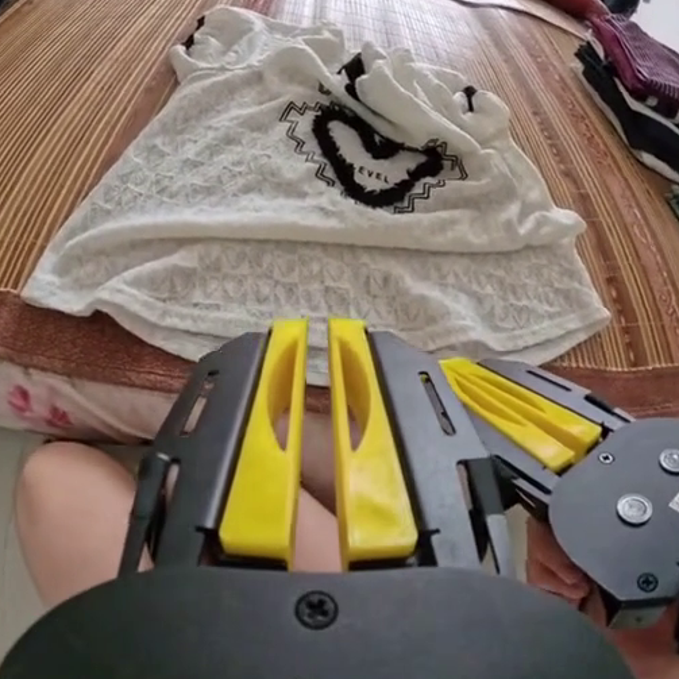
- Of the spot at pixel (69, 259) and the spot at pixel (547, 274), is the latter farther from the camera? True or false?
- True
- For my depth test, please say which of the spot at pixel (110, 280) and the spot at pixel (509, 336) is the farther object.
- The spot at pixel (509, 336) is farther.
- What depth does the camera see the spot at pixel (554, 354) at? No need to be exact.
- It's 41 cm away.
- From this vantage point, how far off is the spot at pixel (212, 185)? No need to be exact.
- Estimated at 40 cm.
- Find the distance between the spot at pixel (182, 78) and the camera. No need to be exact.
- Roughly 45 cm.
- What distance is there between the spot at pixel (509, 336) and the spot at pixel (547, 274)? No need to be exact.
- Around 12 cm.
